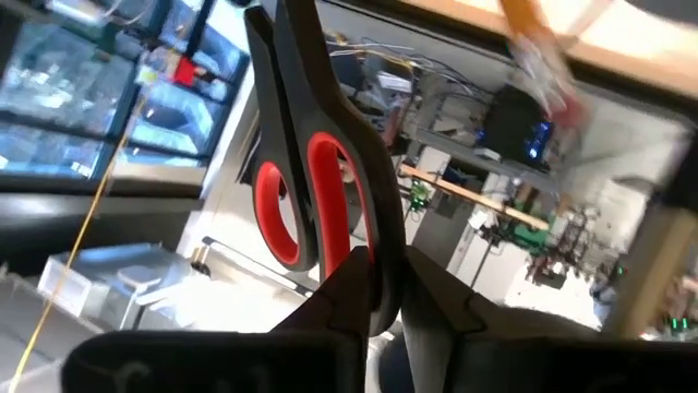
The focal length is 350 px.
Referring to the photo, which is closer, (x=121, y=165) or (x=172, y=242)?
(x=121, y=165)

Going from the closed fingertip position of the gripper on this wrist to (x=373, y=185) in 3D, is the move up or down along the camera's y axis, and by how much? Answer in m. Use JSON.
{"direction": "up", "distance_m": 0.023}

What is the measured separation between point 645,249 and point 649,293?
0.018 m

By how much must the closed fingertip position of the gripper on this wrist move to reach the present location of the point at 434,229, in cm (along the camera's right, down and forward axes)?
(90.4, 30.9, 380.7)

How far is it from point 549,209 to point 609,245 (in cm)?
108.1

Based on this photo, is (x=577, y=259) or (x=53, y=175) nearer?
(x=53, y=175)

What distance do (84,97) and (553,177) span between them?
432.1cm

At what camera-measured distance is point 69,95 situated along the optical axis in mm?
2784

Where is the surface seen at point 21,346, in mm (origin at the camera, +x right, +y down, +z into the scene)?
(-2339, 1035, 2478)

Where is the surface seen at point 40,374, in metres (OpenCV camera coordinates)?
(-2.106, 1.182, 2.370)

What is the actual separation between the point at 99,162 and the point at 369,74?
2620 mm

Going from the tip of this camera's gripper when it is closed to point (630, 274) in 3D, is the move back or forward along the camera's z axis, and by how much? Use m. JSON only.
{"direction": "forward", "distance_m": 0.038}

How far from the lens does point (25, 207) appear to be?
9.283ft

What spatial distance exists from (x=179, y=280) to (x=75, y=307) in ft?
2.935

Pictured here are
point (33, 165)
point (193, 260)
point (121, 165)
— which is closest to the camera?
point (33, 165)

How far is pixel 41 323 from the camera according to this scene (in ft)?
8.861

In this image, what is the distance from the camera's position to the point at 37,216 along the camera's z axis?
294.0cm

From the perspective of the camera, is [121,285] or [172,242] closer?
[121,285]

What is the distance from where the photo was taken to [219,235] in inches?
164.84

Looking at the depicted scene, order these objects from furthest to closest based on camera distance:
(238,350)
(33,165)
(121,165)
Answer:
1. (121,165)
2. (33,165)
3. (238,350)

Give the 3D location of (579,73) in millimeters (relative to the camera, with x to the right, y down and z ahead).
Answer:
(224, -124, 344)

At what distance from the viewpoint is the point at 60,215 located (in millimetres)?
3098

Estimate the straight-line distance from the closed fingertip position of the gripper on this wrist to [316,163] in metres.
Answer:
0.038

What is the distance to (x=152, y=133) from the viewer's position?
11.823 feet

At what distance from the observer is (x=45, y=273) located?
2872 mm

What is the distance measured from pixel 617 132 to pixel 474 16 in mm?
3470

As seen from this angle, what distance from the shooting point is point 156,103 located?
3484mm
